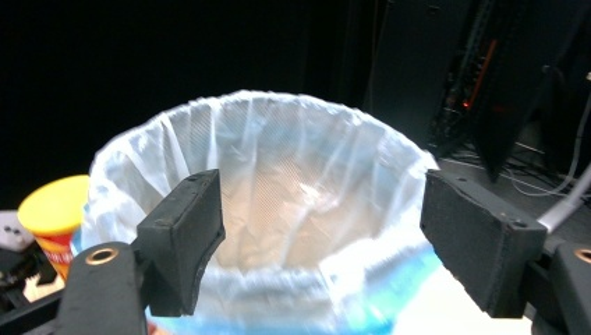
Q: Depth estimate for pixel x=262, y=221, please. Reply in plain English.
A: Depth: 0.38 m.
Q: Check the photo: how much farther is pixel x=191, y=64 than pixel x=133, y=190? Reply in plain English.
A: By about 0.72 m.
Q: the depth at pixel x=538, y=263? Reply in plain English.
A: About 0.07 m.
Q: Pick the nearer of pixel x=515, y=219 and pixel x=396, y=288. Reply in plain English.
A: That would be pixel x=515, y=219.
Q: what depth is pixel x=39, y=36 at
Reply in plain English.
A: I'd estimate 0.66 m.
